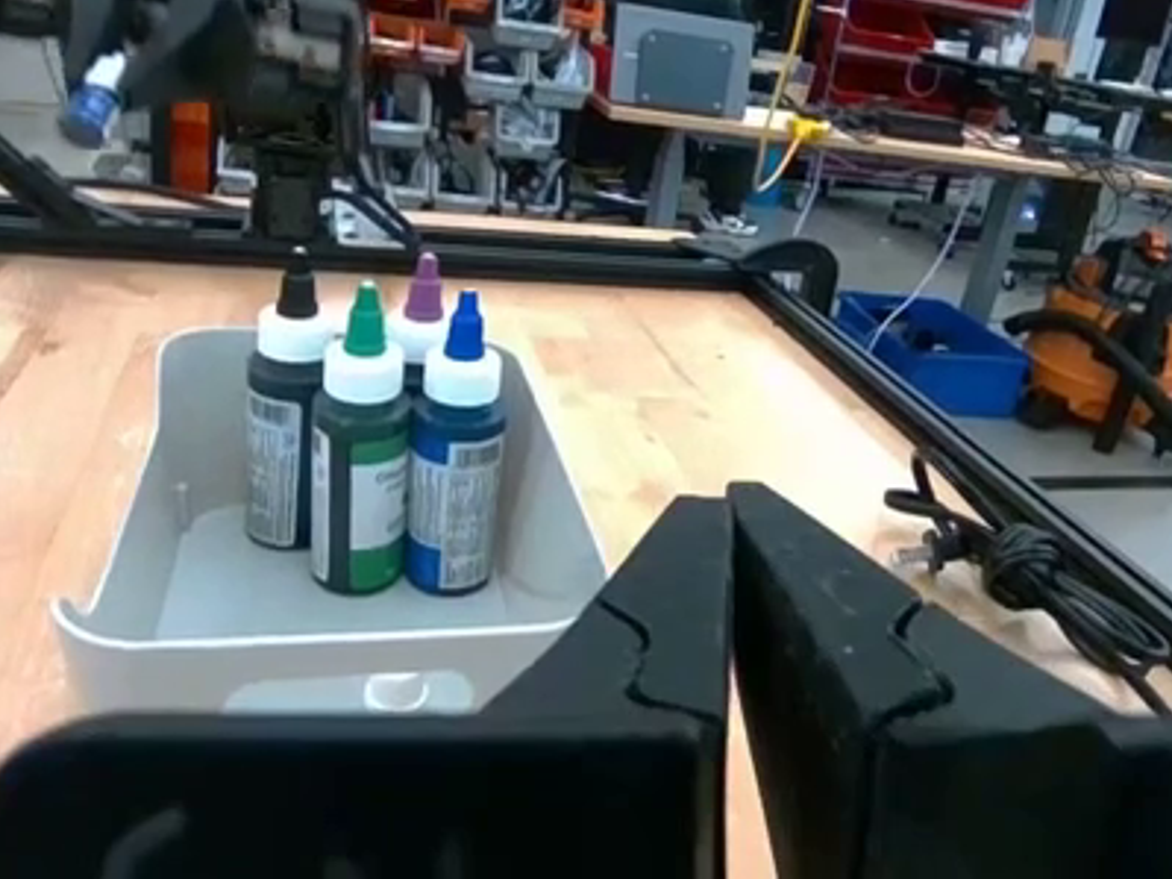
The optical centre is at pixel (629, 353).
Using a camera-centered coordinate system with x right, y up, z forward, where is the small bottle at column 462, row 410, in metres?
[-0.060, -0.020, 0.336]
